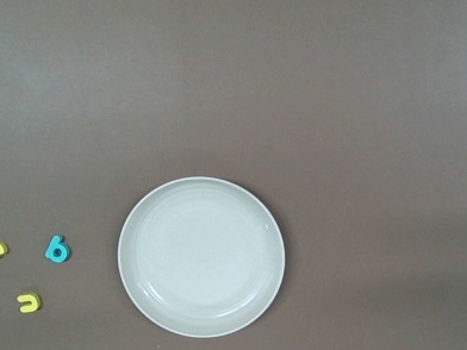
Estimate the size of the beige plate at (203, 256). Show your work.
Real span ≈ 20.0 cm
Edge pixels: (117, 257), (285, 257)
Span in the image = 285 - 117 = 168 px
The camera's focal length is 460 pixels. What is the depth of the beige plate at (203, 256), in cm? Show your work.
Depth = focal length × real span / span in the image = 460 × 20.0 / 168 = 54.8 cm
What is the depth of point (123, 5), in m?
0.516
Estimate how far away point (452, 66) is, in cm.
52.2
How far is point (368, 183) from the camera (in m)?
0.551
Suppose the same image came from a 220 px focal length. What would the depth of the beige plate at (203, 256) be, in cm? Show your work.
Depth = focal length × real span / span in the image = 220 × 20.0 / 168 = 26.2 cm
